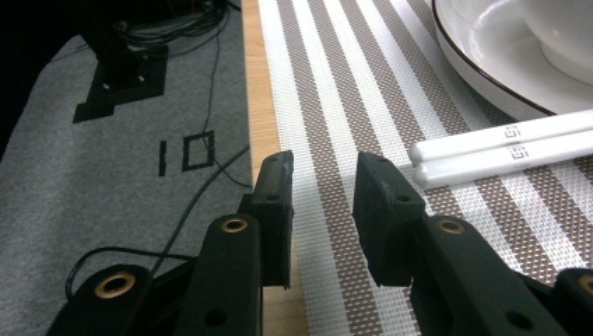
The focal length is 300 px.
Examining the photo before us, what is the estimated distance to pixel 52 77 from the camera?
4.353 feet

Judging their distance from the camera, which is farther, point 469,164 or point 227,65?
point 227,65

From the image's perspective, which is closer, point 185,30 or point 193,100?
point 193,100

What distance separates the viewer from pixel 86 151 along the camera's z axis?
106.0 cm

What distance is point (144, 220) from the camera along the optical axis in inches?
34.95

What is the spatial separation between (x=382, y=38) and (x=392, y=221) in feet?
0.524

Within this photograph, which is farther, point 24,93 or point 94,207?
point 24,93

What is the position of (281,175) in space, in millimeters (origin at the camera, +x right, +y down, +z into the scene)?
(-4, 2, 89)

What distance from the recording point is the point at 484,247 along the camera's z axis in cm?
6.2

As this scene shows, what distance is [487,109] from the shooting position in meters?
0.155

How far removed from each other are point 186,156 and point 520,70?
3.172 feet

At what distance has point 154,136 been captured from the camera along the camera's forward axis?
1.061 m

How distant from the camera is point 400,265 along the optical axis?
3.03 inches

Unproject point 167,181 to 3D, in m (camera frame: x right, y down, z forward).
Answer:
(-0.407, 0.040, 0.953)

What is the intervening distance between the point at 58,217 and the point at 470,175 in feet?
3.771

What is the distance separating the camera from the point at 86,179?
3.262 feet

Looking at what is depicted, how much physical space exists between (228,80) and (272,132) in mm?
1088
